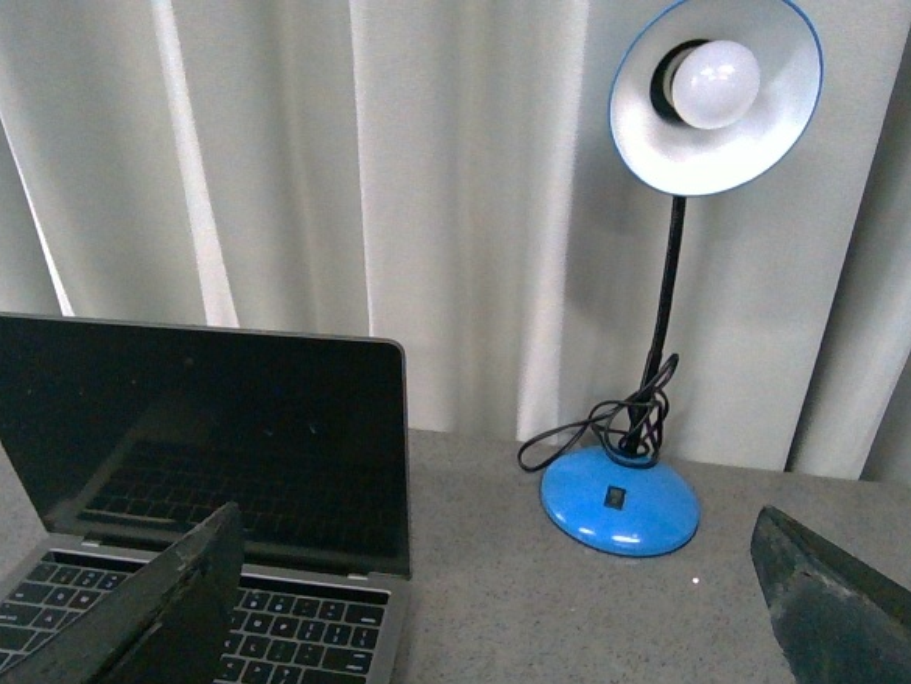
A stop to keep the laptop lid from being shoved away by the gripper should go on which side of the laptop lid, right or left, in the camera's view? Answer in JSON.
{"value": "left"}

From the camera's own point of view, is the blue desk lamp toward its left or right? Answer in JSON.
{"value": "right"}

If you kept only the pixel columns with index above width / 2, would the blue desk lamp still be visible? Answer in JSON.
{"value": "yes"}

